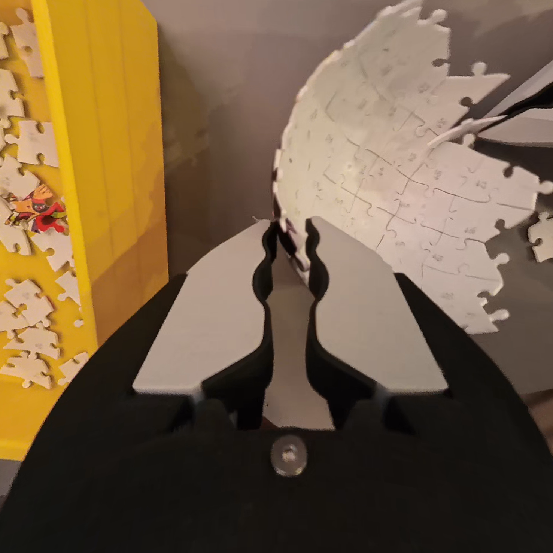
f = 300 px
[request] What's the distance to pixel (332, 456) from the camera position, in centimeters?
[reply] 5.2 cm
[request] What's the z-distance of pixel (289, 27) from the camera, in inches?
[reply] 6.2 in
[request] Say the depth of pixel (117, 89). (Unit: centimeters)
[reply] 12.4 cm
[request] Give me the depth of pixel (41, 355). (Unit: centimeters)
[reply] 25.5 cm
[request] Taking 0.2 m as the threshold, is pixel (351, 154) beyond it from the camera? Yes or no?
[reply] No
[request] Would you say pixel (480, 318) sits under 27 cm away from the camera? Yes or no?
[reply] Yes
